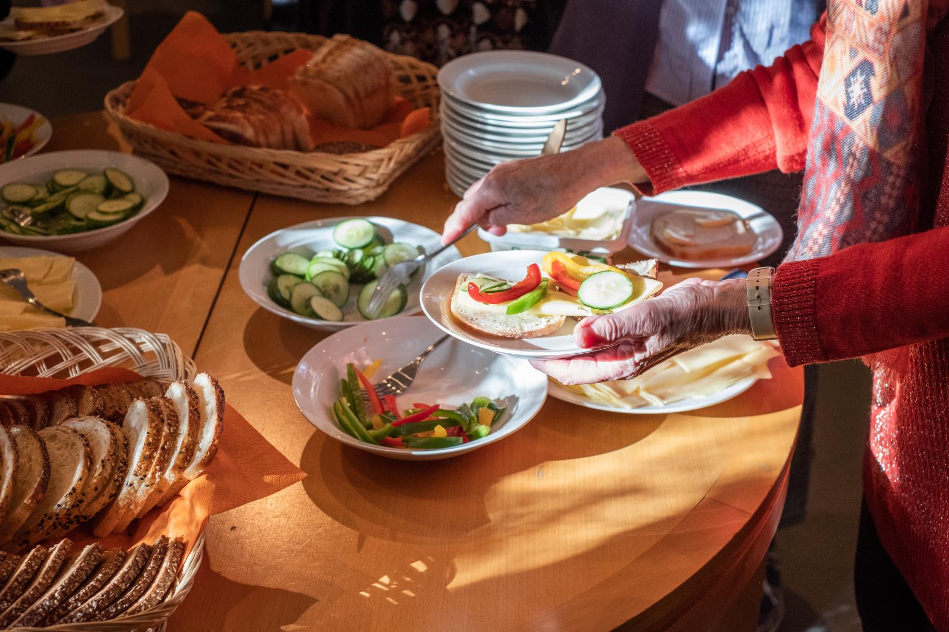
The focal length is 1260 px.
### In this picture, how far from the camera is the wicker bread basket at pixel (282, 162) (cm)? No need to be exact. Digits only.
143

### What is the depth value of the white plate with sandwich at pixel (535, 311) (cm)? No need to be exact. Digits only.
110

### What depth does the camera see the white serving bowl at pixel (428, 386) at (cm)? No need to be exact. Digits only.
116

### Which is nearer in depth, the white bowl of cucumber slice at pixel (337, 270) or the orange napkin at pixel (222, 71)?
white bowl of cucumber slice

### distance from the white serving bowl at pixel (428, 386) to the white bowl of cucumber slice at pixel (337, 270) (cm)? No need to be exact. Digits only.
19

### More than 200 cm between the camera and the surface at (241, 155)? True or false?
False

